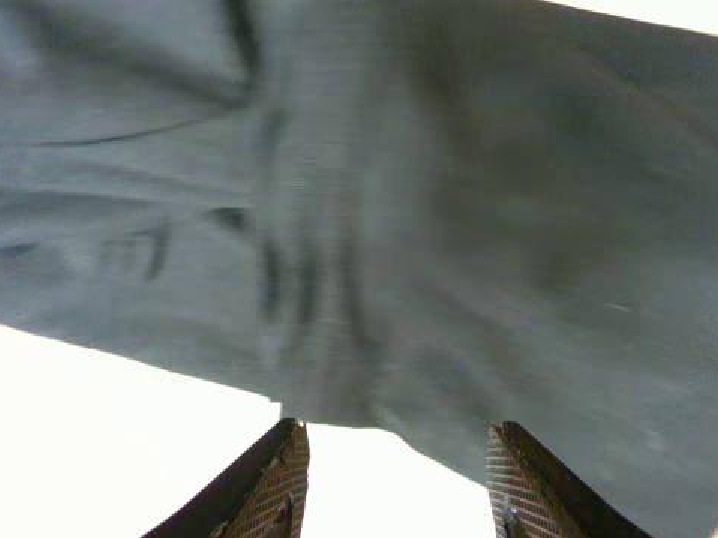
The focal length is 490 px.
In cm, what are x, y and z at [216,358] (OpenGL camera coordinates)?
(-6.2, -4.0, -21.9)

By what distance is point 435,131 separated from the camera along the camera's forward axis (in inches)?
6.26

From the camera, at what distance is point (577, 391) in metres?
0.180

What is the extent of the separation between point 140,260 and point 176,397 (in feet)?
0.225

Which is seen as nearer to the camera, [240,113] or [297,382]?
[240,113]

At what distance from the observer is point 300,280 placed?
193 millimetres

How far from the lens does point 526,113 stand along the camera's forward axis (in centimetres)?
15.2

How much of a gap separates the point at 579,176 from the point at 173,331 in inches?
6.98

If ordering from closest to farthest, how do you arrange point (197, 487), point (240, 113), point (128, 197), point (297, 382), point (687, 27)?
point (687, 27) → point (240, 113) → point (128, 197) → point (297, 382) → point (197, 487)

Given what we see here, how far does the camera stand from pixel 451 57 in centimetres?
15.0

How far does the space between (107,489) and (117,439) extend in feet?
0.124

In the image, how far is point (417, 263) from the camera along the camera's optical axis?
177 millimetres

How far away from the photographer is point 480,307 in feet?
0.586

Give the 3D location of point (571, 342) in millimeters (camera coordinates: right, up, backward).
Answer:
(79, -27, -174)

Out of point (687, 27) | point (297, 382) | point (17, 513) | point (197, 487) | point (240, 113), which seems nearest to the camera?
point (687, 27)

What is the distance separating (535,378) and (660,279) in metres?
0.057

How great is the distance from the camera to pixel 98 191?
0.189m

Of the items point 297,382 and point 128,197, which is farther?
point 297,382

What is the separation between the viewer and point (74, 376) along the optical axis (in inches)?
9.69

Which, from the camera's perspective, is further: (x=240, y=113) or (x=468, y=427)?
(x=468, y=427)

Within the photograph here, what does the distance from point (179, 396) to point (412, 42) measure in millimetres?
184

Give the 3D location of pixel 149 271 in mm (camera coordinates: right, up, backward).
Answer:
(-88, -1, -212)

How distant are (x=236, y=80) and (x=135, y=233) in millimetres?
80
